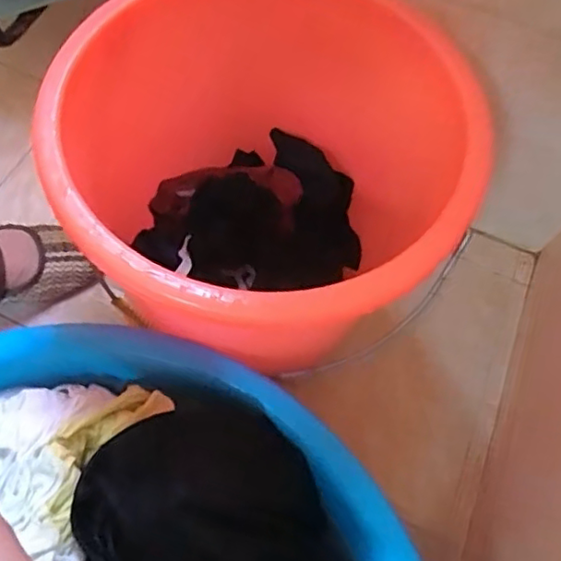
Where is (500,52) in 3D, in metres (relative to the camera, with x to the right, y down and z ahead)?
(0.192, -0.201, 0.537)

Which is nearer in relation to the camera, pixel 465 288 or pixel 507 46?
pixel 507 46

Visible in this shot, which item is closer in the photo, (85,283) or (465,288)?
(85,283)

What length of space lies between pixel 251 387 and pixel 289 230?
0.196 m

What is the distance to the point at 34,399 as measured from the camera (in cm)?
46.6

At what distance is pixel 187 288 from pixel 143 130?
0.319m

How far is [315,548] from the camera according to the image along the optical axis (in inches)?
17.49

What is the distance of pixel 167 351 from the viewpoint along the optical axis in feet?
1.603

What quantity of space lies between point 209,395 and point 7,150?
46.5cm

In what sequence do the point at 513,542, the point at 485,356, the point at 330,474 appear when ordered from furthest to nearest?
the point at 485,356 > the point at 513,542 > the point at 330,474

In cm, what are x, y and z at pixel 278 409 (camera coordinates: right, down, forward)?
(-0.3, 9.3, 47.2)

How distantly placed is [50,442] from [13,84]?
0.555 m

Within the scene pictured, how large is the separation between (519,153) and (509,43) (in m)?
0.126

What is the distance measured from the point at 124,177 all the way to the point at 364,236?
26.7cm

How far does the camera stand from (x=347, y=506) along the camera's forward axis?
453mm

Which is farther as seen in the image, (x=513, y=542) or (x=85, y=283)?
(x=85, y=283)

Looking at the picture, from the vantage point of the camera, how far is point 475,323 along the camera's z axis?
0.726 m

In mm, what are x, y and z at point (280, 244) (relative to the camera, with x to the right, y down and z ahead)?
(-1, -37, 625)

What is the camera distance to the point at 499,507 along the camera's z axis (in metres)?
0.574

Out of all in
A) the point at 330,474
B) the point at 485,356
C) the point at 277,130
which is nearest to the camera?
the point at 330,474

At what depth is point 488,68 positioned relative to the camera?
21.78 inches

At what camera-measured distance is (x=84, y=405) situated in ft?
1.518

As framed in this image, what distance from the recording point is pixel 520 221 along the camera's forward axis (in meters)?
0.690
